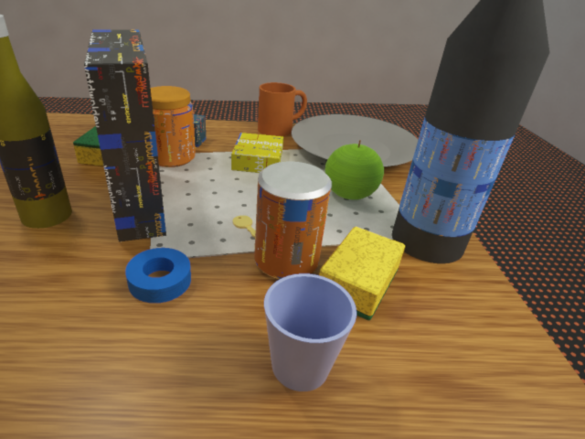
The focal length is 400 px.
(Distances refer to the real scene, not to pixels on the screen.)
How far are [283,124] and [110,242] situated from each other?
40.8cm

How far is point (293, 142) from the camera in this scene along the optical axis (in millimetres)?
750

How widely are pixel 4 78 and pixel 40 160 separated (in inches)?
3.56

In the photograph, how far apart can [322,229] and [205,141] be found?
0.39 m

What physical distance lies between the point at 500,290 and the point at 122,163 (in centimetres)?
43.3

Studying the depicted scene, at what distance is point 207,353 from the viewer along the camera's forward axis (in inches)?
13.90

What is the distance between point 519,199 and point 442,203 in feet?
7.77

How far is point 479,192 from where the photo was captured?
435 mm

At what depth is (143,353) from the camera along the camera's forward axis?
0.35 meters

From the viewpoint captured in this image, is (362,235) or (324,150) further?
(324,150)

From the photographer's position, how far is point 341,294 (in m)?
0.33

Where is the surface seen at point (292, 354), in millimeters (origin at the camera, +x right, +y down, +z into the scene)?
(0, 99, 297)

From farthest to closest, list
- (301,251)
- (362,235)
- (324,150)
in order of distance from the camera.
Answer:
(324,150) > (362,235) > (301,251)

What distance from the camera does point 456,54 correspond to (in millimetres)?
380

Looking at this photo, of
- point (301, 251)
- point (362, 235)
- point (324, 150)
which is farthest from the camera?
point (324, 150)

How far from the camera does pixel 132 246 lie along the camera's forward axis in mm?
463

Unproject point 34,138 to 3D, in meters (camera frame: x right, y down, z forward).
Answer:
(-0.282, -0.088, 0.420)

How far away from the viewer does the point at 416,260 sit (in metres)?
0.49

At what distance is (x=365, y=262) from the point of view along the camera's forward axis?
1.368ft

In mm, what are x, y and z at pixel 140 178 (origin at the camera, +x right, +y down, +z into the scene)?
(-166, -44, 428)

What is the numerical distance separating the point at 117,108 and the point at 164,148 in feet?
0.73
